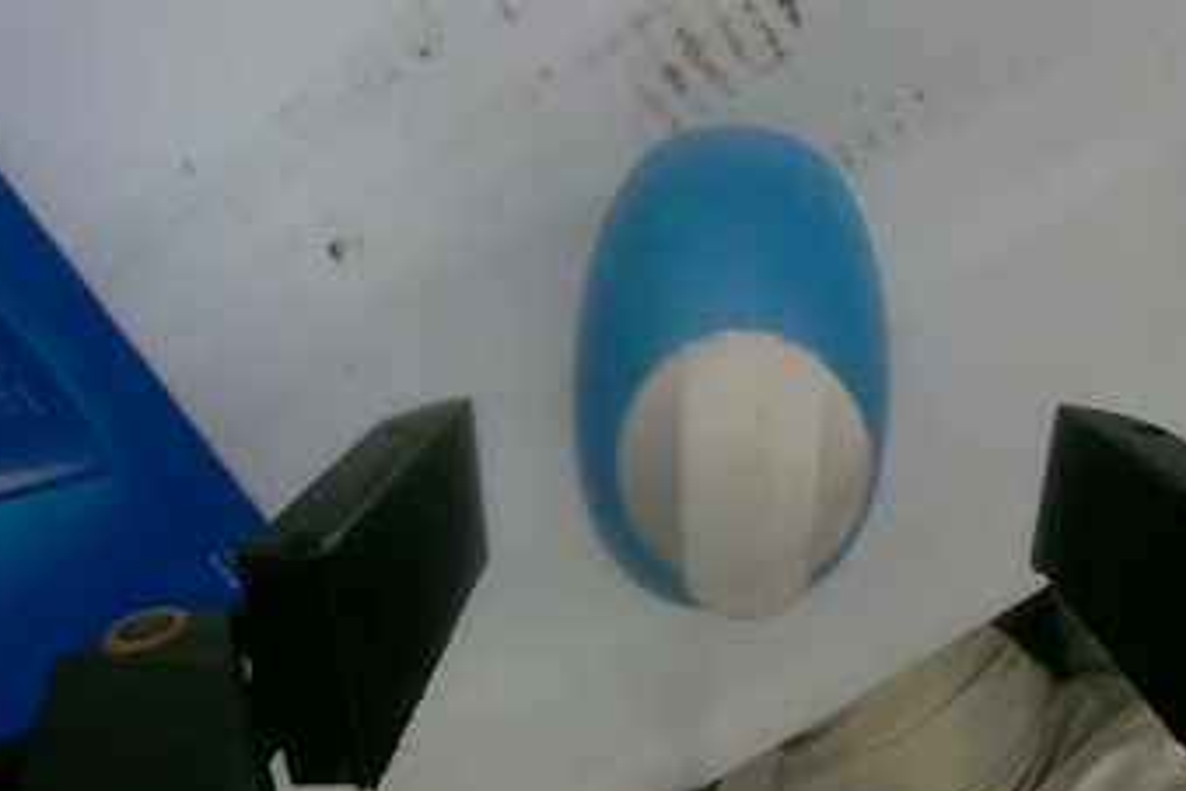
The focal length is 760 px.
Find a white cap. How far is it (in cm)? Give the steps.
Location: (746, 470)
Endpoints: (659, 369), (825, 558)
Apparent size = √((825 - 659)² + (558 - 369)²) = 252 px
True size ≈ 3.2 cm
Depth = focal length · true size / apparent size = 760 · 3.2 / 252 = 9.7 cm
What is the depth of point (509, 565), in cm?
29.9
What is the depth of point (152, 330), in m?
0.279
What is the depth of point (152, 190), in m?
0.269
